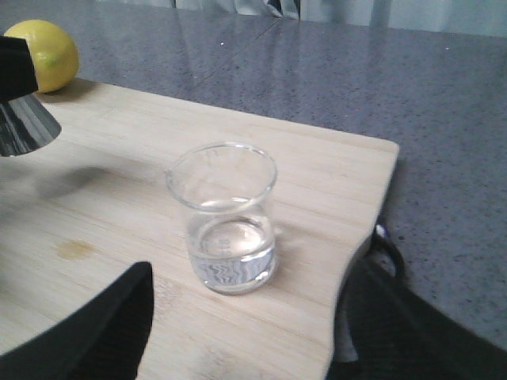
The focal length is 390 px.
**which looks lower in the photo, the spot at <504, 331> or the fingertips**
the spot at <504, 331>

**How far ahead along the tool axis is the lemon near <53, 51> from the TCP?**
~26.4 centimetres

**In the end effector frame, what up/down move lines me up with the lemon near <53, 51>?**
up 5.7 centimetres

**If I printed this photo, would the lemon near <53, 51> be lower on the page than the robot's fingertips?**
no

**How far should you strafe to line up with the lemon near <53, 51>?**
left 17.4 centimetres

